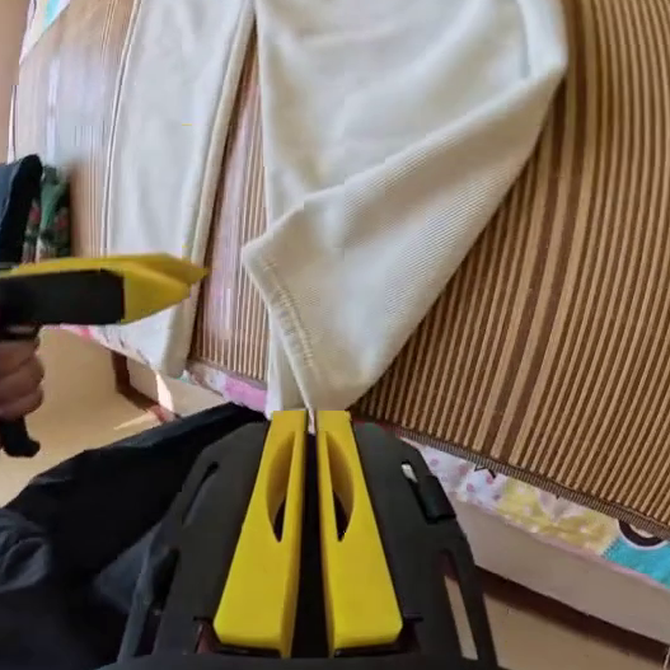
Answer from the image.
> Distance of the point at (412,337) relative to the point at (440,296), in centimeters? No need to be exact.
3 centimetres
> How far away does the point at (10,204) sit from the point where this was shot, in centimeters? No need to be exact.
48 centimetres
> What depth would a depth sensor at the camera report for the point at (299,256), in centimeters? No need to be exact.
23 centimetres
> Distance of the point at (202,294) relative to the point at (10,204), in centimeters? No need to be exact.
52 centimetres
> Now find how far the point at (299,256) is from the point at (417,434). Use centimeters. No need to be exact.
15 centimetres
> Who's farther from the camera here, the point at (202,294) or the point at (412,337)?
the point at (202,294)
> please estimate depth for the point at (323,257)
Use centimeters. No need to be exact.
23 centimetres
